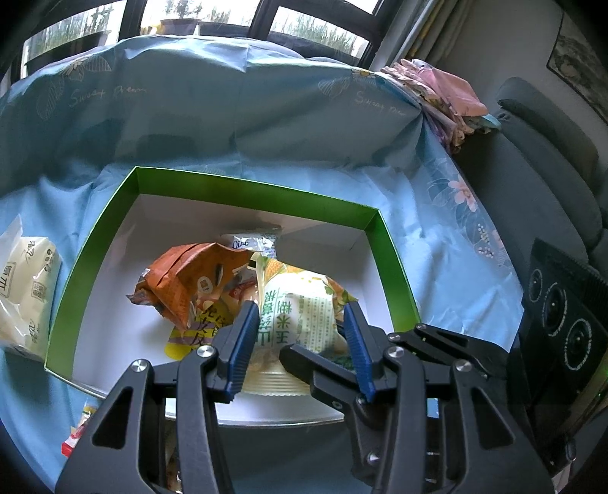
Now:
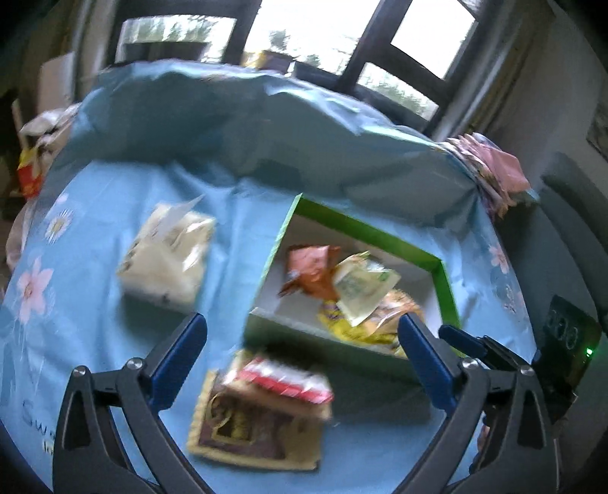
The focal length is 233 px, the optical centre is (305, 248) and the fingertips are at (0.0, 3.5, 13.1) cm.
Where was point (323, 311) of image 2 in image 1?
[176, 335]
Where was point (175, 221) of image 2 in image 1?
[9, 254]
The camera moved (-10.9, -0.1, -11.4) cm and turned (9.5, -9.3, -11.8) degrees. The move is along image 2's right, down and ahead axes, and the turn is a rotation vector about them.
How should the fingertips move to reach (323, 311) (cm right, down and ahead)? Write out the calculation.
Same point in image 1: (176, 335)
Lens distortion: too large to triangulate
Estimated depth: about 27.2 cm
Right of the camera: about 2.2 cm
Down from the camera: about 7.5 cm
Offset = (right, down, depth) - fingertips = (2.2, 7.5, 27.2) - (0.0, 3.5, 13.1) = (2.2, 4.0, 14.1) cm
If I closed now, would that point be between the fingertips? no
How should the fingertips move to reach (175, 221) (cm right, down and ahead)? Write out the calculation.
Same point in image 1: (9, 254)
Lens distortion: too large to triangulate
Estimated depth: about 21.8 cm
Right of the camera: about -13.7 cm
Down from the camera: about -2.9 cm
Offset = (right, down, depth) - fingertips = (-13.7, -2.9, 21.8) - (0.0, 3.5, 13.1) = (-13.7, -6.4, 8.7) cm
If I closed now, would that point be between the fingertips? no
